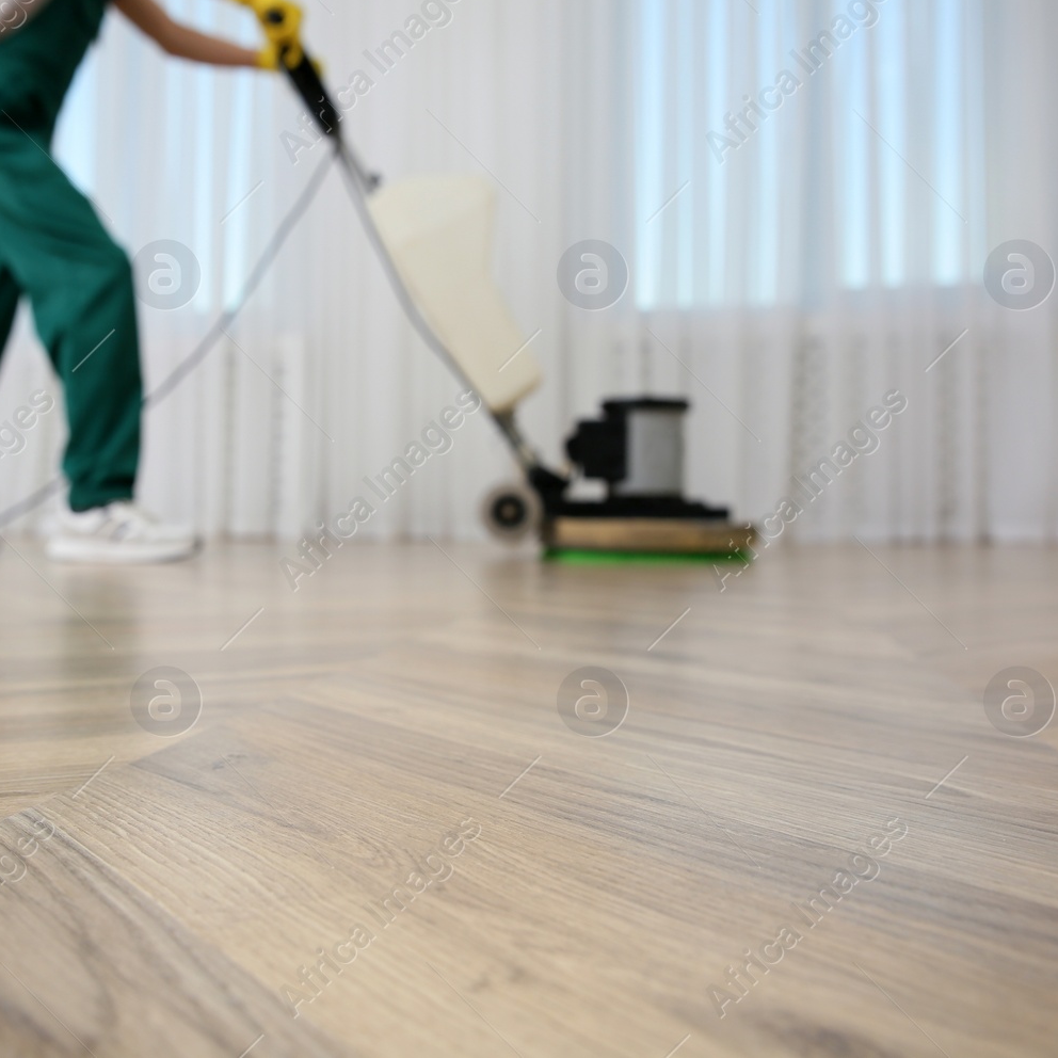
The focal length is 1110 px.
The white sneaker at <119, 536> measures 0.12 m across.
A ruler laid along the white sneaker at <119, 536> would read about 0.28 m.
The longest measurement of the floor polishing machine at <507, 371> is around 1.25 m.
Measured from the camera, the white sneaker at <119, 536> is 2.08 m away.
